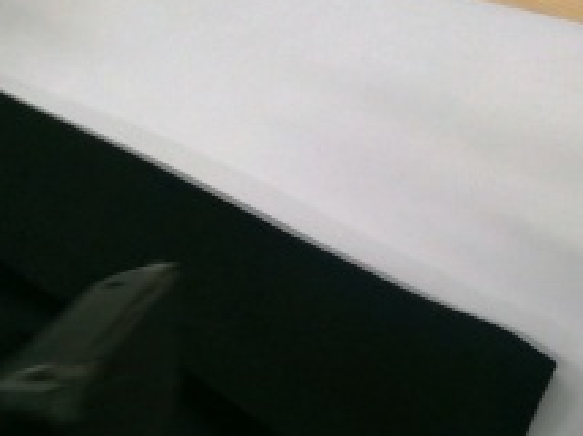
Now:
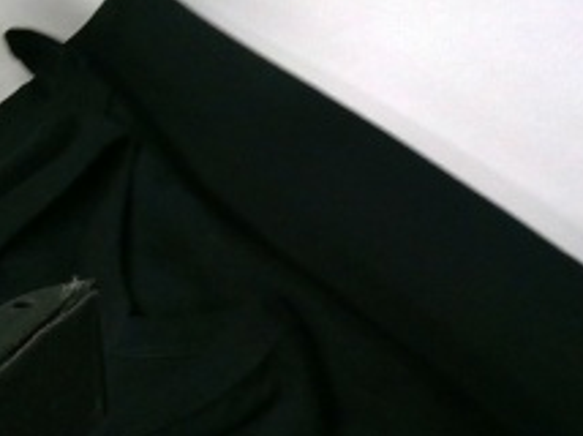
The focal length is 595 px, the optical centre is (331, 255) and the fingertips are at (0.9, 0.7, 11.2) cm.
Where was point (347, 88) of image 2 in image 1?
[105, 120]
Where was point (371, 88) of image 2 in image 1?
[130, 115]
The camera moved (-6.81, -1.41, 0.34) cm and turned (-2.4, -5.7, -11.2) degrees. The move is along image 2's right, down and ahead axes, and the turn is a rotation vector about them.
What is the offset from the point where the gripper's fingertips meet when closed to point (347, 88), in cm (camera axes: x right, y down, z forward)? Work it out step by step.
Match in image 1: (105, 120)
Lens distortion: small
Corrected for the turn = (105, 120) rotated by (2.4, 5.7, 11.2) degrees = (200, 63)
Shift in x = 200 - 347 = -147 px
Pixels from centre = 200 - 331 = -131 px
Depth = (focal length * move right - pixels from centre * move ahead) / shift = (595 * (-6.81) - (-131) * 0.34) / (-147) = (-4051.95 - (-44.54)) / (-147) = -4007.41 / (-147) = 27.3 cm
Right of the camera = (x - centre x) * depth / focal length = (347 - 331) * 27.3 / 595 = 0.7 cm
Down from the camera = (y - centre y) * depth / focal length = (88 - 255) * 27.3 / 595 = -7.7 cm
From the fingertips = (right, down, depth) - fingertips = (0.7, -7.7, 27.3) - (0.9, 0.7, 11.2) = (-0.2, -8.4, 16.1) cm
Between the fingers? no
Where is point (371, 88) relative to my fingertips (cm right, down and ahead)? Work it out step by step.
Match in image 1: (130, 115)
Lens distortion: small
Corrected for the turn = (130, 115) rotated by (2.4, 5.7, 11.2) degrees = (224, 62)
Shift in x = 224 - 371 = -147 px
Pixels from centre = 224 - 331 = -107 px
Depth = (focal length * move right - pixels from centre * move ahead) / shift = (595 * (-6.81) - (-107) * 0.34) / (-147) = (-4051.95 - (-36.38)) / (-147) = -4015.57 / (-147) = 27.3 cm
Right of the camera = (x - centre x) * depth / focal length = (371 - 331) * 27.3 / 595 = 1.8 cm
Down from the camera = (y - centre y) * depth / focal length = (88 - 255) * 27.3 / 595 = -7.7 cm
From the fingertips = (right, down, depth) - fingertips = (1.8, -7.7, 27.3) - (0.9, 0.7, 11.2) = (0.9, -8.4, 16.1) cm
Between the fingers? no
